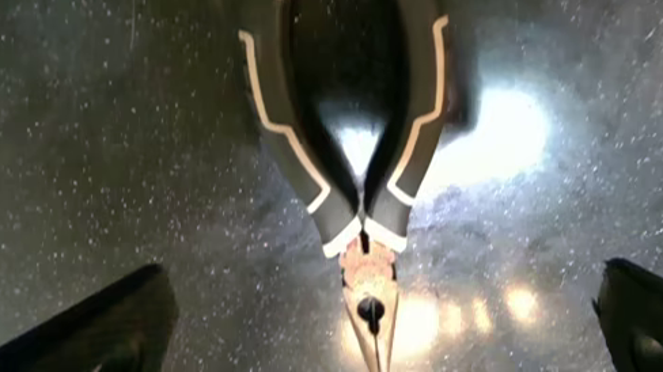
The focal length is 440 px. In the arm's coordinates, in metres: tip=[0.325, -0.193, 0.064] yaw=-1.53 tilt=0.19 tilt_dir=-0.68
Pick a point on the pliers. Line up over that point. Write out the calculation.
Pliers: pixel (362, 224)
Going straight down, the gripper lands at: (368, 206)
Offset right in the image ≈ -0.002 m
Offset up in the image ≈ -0.008 m
Image right, in the arm's axes = (cos(yaw), sin(yaw)) = (cos(-1.53), sin(-1.53)) = (0.041, -0.999)
Image up, in the arm's axes = (-sin(yaw), cos(yaw)) = (0.999, 0.041)
Move = offset right × image right + offset up × image up = -0.002 × (0.041, -0.999) + (-0.008) × (0.999, 0.041) = (-0.008, 0.002) m
Target = tip + move = (0.325, -0.193) + (-0.008, 0.002) = (0.317, -0.191) m
Length of the move = √((-0.008)² + 0.002²) = 0.008 m
Lined up already (within 0.02 m)? 0.008 < 0.02, so yes
